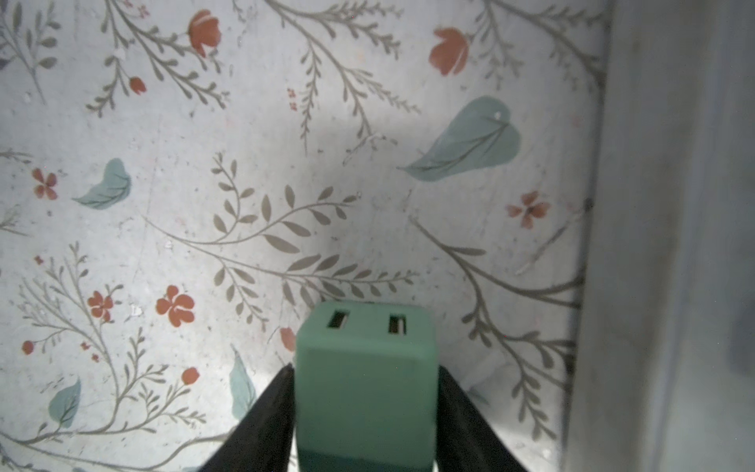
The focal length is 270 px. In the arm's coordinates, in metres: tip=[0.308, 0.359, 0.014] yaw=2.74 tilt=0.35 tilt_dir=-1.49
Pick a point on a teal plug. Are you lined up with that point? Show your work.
Teal plug: pixel (365, 376)
Where the gripper would land: (360, 381)
Offset right in the picture ≈ 0.004 m
Offset up in the picture ≈ 0.016 m
Picture right, in the arm's axes = (cos(yaw), sin(yaw)) = (cos(2.74), sin(2.74)) = (-0.920, 0.391)
Picture up, in the arm's axes = (-sin(yaw), cos(yaw)) = (-0.391, -0.920)
Move = offset right · picture right + offset up · picture up = 0.004 · (-0.920, 0.391) + 0.016 · (-0.391, -0.920) = (-0.010, -0.013) m
Target = tip + move = (0.308, 0.359) + (-0.010, -0.013) = (0.298, 0.346) m
Distance to move = √((-0.010)² + (-0.013)²) = 0.016 m
Lined up (within 0.02 m)? 0.016 < 0.02, so yes
